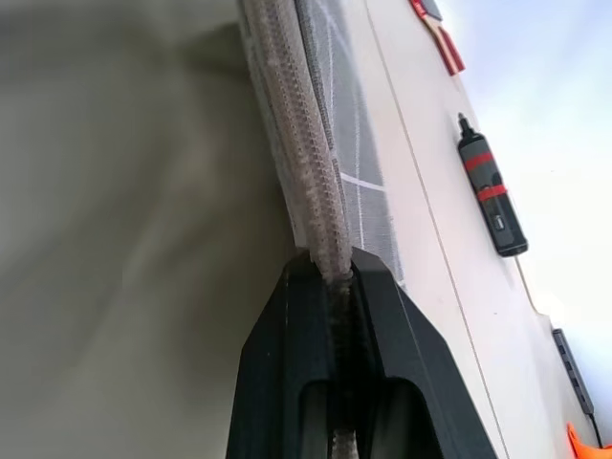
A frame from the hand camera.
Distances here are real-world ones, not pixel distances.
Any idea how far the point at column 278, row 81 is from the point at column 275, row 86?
0.001 metres
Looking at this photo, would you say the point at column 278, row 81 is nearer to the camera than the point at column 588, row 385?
Yes
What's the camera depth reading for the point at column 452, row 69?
0.588 metres
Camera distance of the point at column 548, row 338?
0.567 metres
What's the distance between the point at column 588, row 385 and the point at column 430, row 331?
0.711 metres
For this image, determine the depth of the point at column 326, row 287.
0.071 metres
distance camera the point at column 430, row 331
0.066 metres
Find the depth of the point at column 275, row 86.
0.071 metres
